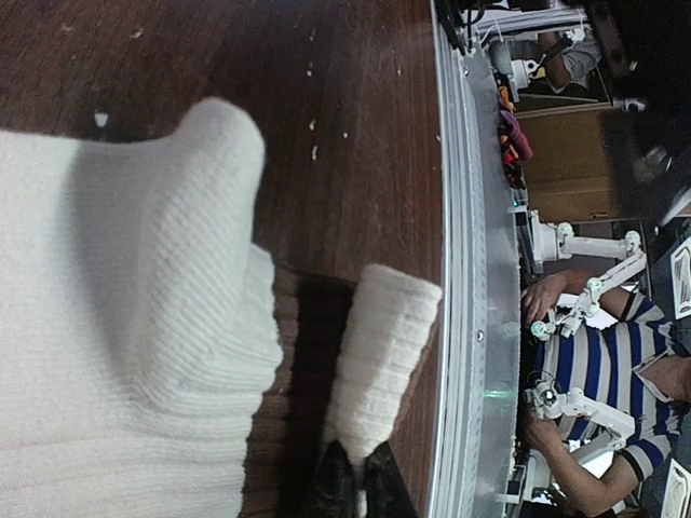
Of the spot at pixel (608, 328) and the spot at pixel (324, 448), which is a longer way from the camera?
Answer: The spot at pixel (608, 328) is further away.
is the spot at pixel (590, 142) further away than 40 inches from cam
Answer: yes
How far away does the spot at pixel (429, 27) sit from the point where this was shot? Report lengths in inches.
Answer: 10.4 inches or so.
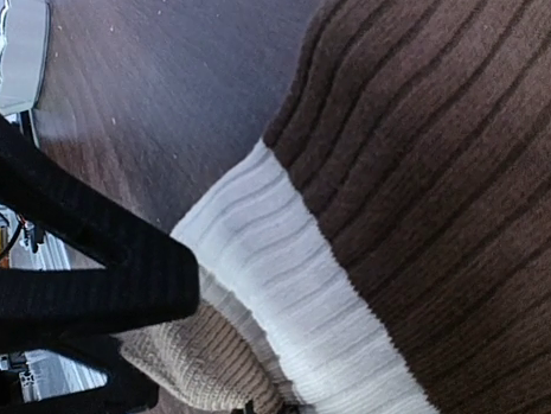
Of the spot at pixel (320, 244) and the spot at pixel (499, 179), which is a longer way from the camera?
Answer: The spot at pixel (320, 244) is further away.
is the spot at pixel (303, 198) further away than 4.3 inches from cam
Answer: no
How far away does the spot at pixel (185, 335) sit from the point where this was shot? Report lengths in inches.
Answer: 3.8 inches or so.
